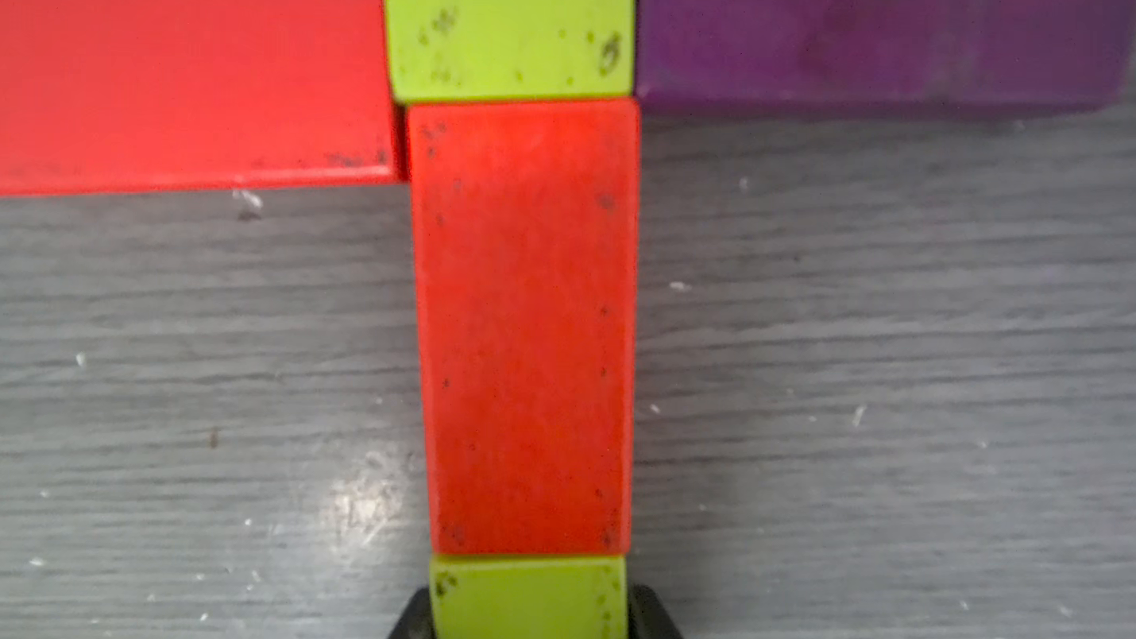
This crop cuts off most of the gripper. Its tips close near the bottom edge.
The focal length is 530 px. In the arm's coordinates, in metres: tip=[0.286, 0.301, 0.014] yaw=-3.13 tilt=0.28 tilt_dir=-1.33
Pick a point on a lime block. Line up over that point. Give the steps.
Lime block: pixel (527, 619)
Going straight down, the gripper lands at: (543, 613)
Error right in the picture ≈ -0.002 m
Error up in the picture ≈ 0.014 m
Picture right, in the arm's axes = (cos(yaw), sin(yaw)) = (cos(-3.13), sin(-3.13)) = (-1.000, -0.012)
Picture up, in the arm's axes = (-sin(yaw), cos(yaw)) = (0.012, -1.000)
Move = error right * picture right + error up * picture up = -0.002 * (-1.000, -0.012) + 0.014 * (0.012, -1.000) = (0.002, -0.014) m
Target = tip + move = (0.286, 0.301) + (0.002, -0.014) = (0.288, 0.287) m
Distance to move = sqrt(0.002^2 + (-0.014)^2) = 0.014 m
Lined up before moving (within 0.02 m)? 0.014 < 0.02, so yes
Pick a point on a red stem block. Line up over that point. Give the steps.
Red stem block: pixel (523, 324)
Going straight down, the gripper lands at: (543, 613)
Error right in the picture ≈ -0.002 m
Error up in the picture ≈ 0.053 m
Picture right, in the arm's axes = (cos(yaw), sin(yaw)) = (cos(-3.13), sin(-3.13)) = (-1.000, -0.012)
Picture up, in the arm's axes = (-sin(yaw), cos(yaw)) = (0.012, -1.000)
Move = error right * picture right + error up * picture up = -0.002 * (-1.000, -0.012) + 0.053 * (0.012, -1.000) = (0.003, -0.053) m
Target = tip + move = (0.286, 0.301) + (0.003, -0.053) = (0.289, 0.248) m
Distance to move = sqrt(0.003^2 + (-0.053)^2) = 0.053 m
Lined up before moving (within 0.02 m)? 0.053 >= 0.02, so no
